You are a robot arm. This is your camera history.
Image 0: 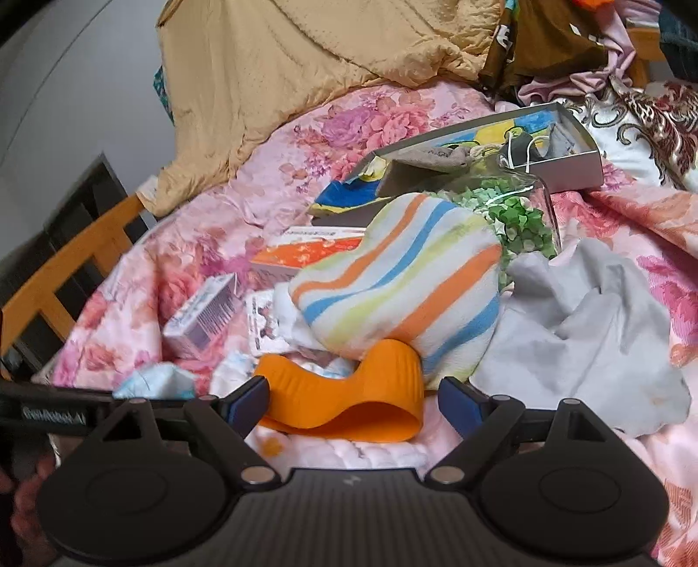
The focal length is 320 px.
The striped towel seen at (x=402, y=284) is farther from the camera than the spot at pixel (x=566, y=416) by 4 in.
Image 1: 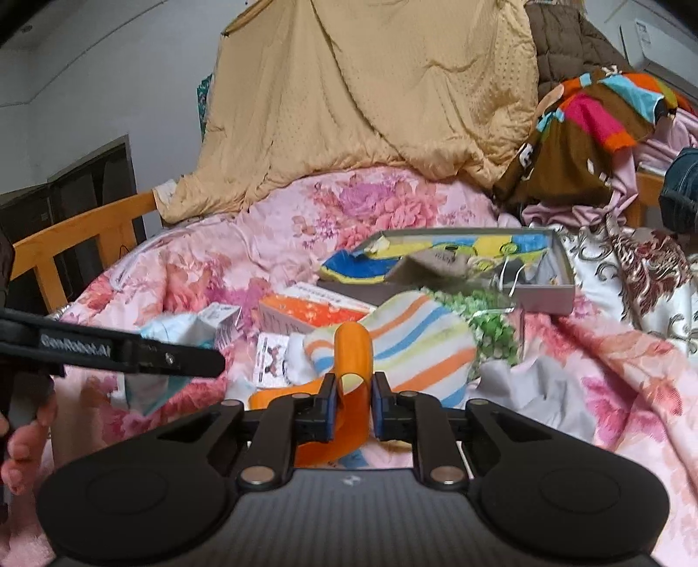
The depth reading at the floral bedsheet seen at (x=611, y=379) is 9 in.
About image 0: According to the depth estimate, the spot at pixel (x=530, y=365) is 5 in from the camera.
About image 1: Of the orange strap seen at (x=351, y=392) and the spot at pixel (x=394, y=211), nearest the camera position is the orange strap seen at (x=351, y=392).
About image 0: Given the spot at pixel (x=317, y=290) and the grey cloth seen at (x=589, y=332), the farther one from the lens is the spot at pixel (x=317, y=290).
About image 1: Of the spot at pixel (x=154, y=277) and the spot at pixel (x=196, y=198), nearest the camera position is the spot at pixel (x=154, y=277).
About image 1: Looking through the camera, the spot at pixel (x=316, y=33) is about 34 in away.
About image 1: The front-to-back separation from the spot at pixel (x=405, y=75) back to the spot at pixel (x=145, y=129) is 12 in.
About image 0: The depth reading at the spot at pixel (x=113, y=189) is 50 in.
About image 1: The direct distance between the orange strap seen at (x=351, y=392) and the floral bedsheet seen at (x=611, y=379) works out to 10 in.
